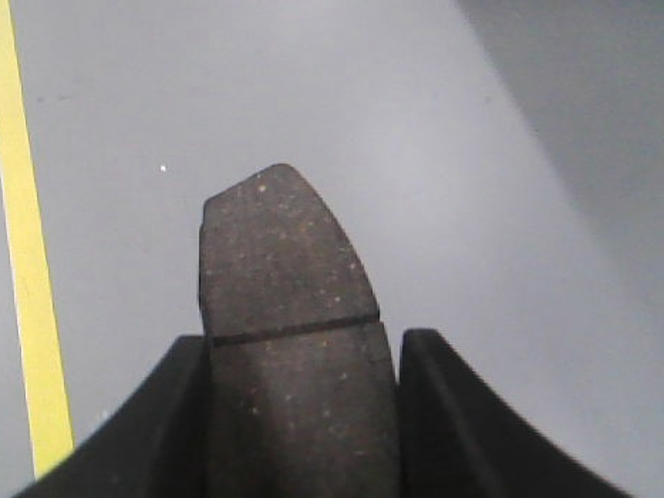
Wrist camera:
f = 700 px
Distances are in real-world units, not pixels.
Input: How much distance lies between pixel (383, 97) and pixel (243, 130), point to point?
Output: 1.0 ft
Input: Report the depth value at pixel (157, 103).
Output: 4.4 ft
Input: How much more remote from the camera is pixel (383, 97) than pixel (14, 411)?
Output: 1.3 ft
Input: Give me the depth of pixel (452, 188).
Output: 4.4 ft
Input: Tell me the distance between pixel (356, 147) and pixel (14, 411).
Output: 2.5 ft
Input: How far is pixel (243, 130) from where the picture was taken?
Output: 4.4 ft
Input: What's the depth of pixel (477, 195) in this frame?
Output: 4.4 ft
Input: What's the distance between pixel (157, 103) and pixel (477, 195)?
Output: 2.1 ft
